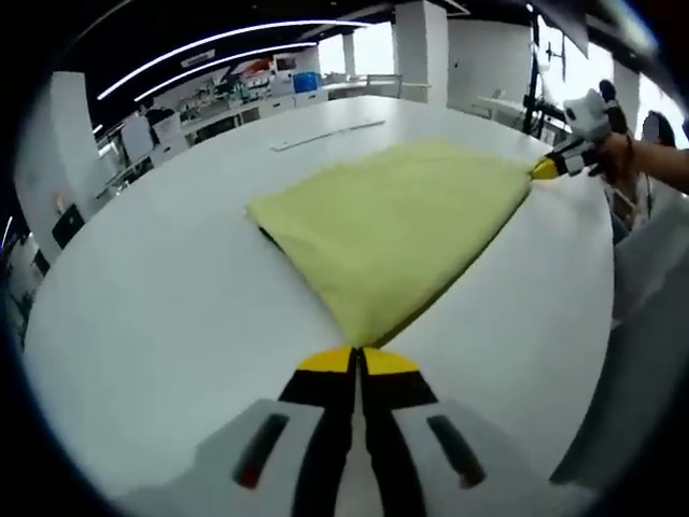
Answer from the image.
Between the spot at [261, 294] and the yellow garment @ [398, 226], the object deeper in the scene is the yellow garment @ [398, 226].
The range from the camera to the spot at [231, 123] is 2418 millimetres.
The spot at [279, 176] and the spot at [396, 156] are 184 millimetres apart.
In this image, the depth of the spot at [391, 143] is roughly 393 millimetres.
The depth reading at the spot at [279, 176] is 322 millimetres.
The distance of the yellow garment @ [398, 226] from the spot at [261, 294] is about 132 millimetres.
